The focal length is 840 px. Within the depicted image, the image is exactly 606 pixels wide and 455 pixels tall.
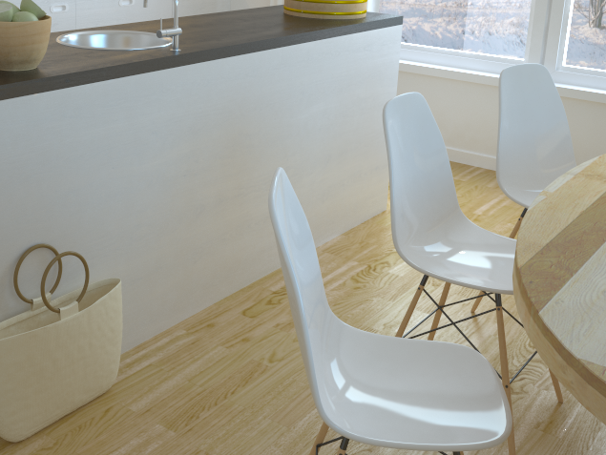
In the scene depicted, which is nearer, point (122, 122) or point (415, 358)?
point (415, 358)

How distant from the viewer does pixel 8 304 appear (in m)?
2.29

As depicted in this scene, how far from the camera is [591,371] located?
1400 mm

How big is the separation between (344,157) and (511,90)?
897 mm

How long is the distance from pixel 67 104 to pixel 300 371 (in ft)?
3.66

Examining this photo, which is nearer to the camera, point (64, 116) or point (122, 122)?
point (64, 116)

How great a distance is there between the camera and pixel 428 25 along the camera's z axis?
196 inches

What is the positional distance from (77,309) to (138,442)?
393 mm

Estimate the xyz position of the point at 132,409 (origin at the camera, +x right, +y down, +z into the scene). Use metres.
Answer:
(-0.49, 0.52, 2.48)

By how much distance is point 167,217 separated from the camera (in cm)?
278

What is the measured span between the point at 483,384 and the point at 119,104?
1.29m

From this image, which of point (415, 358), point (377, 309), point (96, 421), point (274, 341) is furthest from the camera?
point (377, 309)

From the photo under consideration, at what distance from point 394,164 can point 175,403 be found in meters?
0.95

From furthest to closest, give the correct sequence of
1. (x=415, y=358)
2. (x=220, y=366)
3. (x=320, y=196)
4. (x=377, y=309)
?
(x=320, y=196), (x=377, y=309), (x=220, y=366), (x=415, y=358)

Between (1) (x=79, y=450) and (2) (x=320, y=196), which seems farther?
(2) (x=320, y=196)

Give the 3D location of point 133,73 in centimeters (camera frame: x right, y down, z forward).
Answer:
(-51, -46, 246)

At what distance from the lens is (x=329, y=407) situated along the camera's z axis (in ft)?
5.53

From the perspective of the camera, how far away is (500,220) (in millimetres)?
4148

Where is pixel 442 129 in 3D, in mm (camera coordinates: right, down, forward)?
(823, -584, 5037)

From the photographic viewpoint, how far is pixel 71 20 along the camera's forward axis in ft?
14.7

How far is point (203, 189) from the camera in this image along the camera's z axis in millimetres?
2903

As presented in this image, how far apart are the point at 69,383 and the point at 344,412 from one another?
3.22 feet

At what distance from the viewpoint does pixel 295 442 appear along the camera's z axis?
2.40 meters
